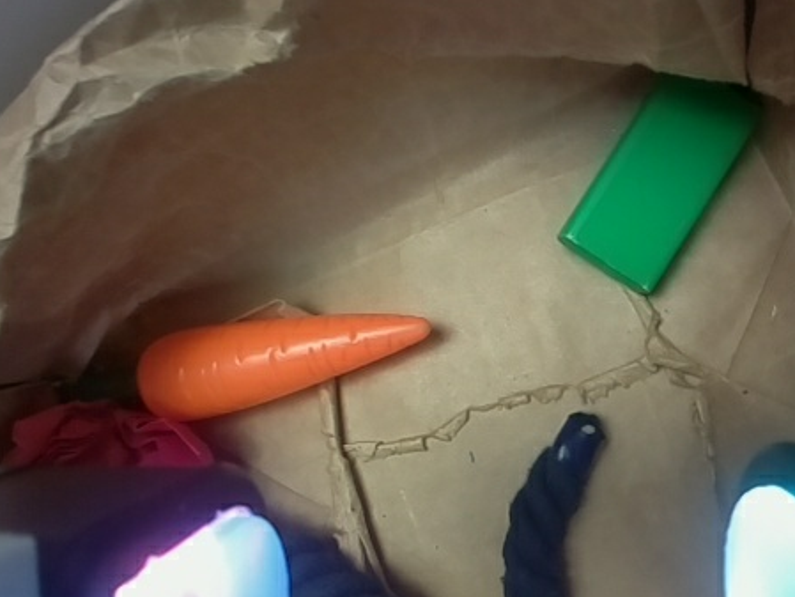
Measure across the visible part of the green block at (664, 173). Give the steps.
Real size ≈ 3.0 cm
Endpoints: (617, 143), (710, 202)
Size in pixels = √((710 − 617)² + (202 − 143)²) = 110 px
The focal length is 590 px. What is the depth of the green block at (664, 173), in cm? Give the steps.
Depth = focal length × real size / size in pixels = 590 × 3.0 / 110 = 16.1 cm
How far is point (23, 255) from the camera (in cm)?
11.8
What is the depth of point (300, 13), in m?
0.113
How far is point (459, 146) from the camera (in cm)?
18.5
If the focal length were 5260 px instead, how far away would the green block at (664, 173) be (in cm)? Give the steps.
Depth = focal length × real size / size in pixels = 5260 × 3.0 / 110 = 143.5 cm
